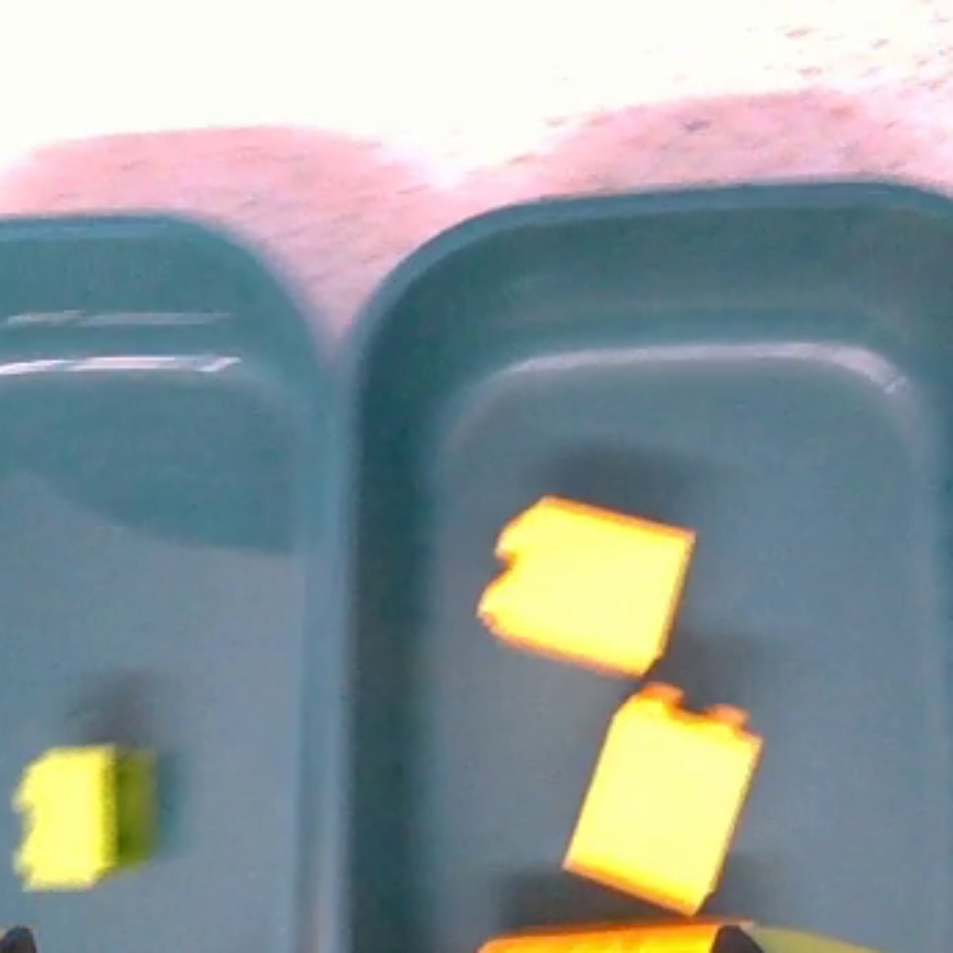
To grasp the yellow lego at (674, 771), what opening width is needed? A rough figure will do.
About 3 cm, judging by the image.

